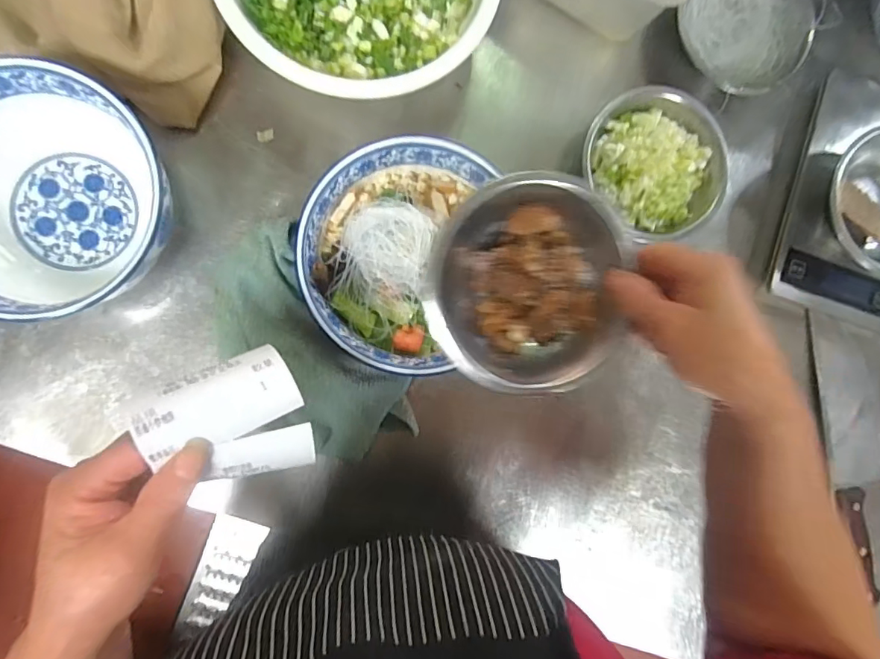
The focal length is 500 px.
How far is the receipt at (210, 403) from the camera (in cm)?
26.1
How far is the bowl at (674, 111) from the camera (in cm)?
45.5
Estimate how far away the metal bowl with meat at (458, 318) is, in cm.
31.5
